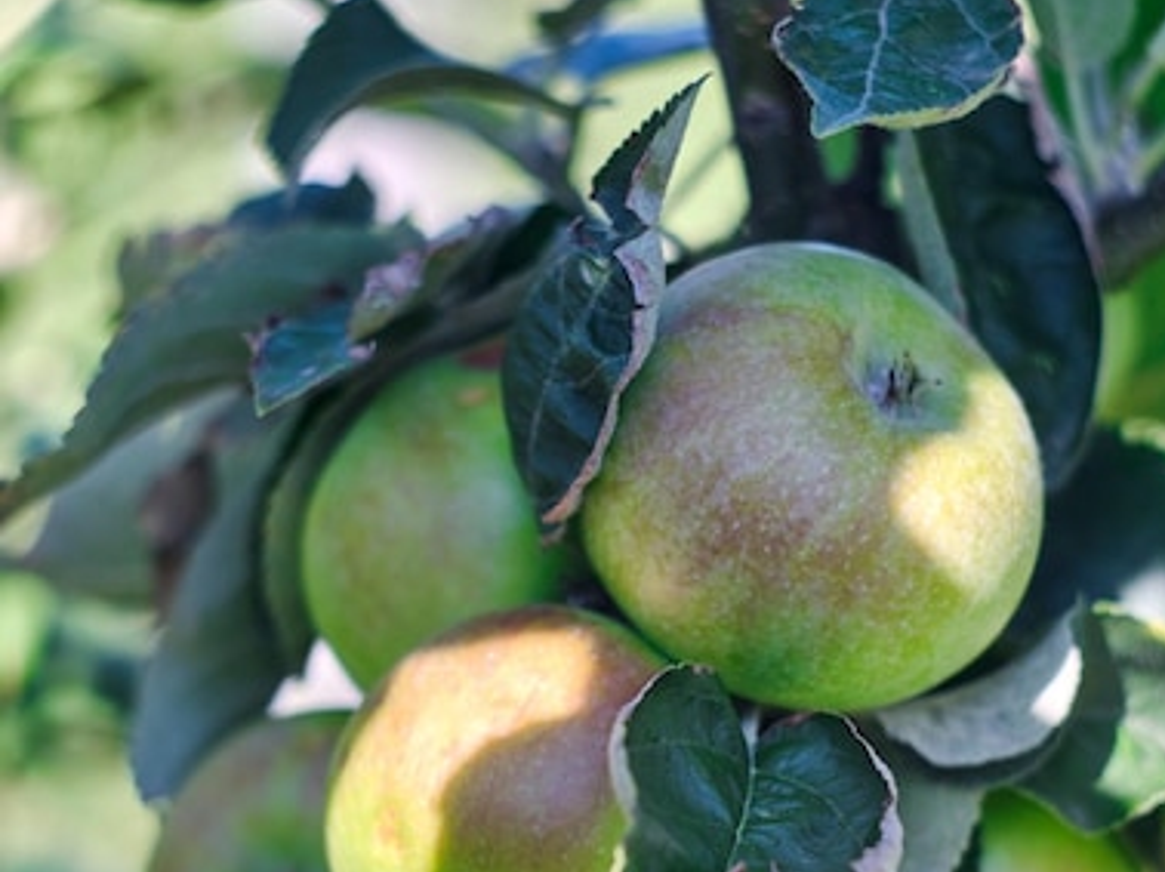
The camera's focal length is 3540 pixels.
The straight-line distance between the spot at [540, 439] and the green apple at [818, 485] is 0.048 meters.
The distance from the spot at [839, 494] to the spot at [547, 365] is 0.052 meters.
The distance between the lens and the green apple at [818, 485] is 0.534 meters.
